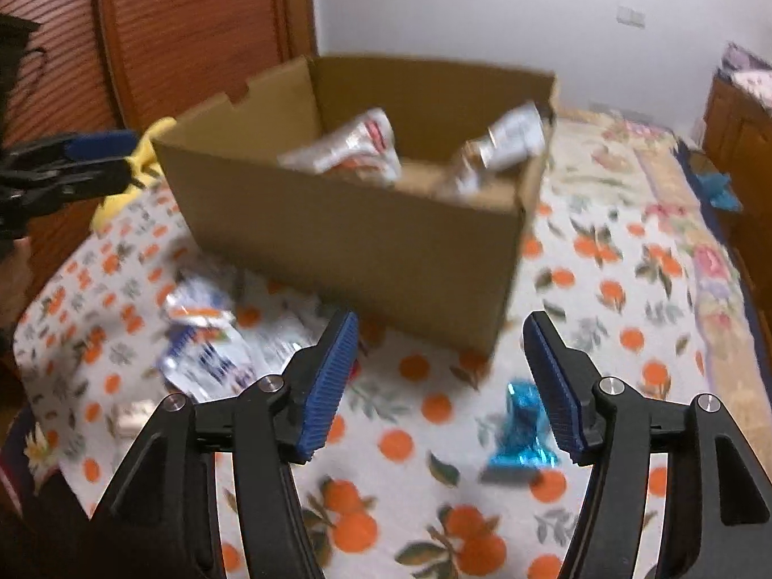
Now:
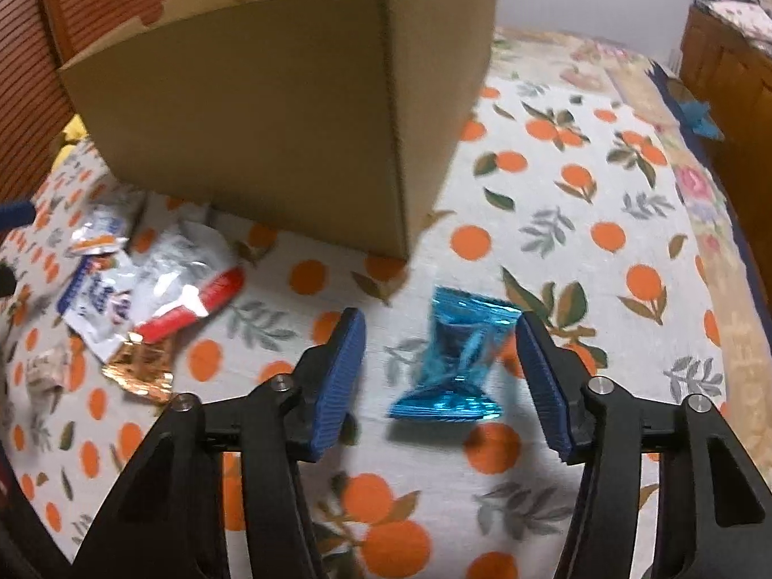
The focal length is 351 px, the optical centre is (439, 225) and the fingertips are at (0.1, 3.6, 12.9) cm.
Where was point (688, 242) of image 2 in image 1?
[691, 341]
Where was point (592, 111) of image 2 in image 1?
[626, 226]
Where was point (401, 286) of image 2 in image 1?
[486, 377]
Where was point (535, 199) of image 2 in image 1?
[581, 310]
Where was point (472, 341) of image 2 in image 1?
[541, 417]
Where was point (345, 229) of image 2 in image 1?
[448, 336]
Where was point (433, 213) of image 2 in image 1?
[507, 319]
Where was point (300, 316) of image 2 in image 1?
[410, 396]
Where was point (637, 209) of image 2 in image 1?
[655, 316]
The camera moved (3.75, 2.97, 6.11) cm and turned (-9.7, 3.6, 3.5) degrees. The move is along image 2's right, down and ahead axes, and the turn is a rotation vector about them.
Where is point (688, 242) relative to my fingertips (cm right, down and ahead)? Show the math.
Same point in image 1: (691, 341)
Lens distortion: too large to triangulate
Depth by eye ≈ 16.2 cm
Right of the camera ≈ 14.1 cm
Down from the camera ≈ 1.0 cm
Offset = (right, down, depth) − fingertips = (14.1, 1.0, 16.2) − (0.1, 3.6, 12.9) = (14.0, -2.6, 3.3) cm
Between the fingers? no
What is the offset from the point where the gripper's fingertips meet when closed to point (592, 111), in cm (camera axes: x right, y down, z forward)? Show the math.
Same point in image 1: (626, 226)
Lens distortion: too large to triangulate
Depth by eye ≈ 25.5 cm
Right of the camera ≈ 12.4 cm
Down from the camera ≈ -9.2 cm
Offset = (right, down, depth) − fingertips = (12.4, -9.2, 25.5) − (0.1, 3.6, 12.9) = (12.3, -12.8, 12.6) cm
Between the fingers? no
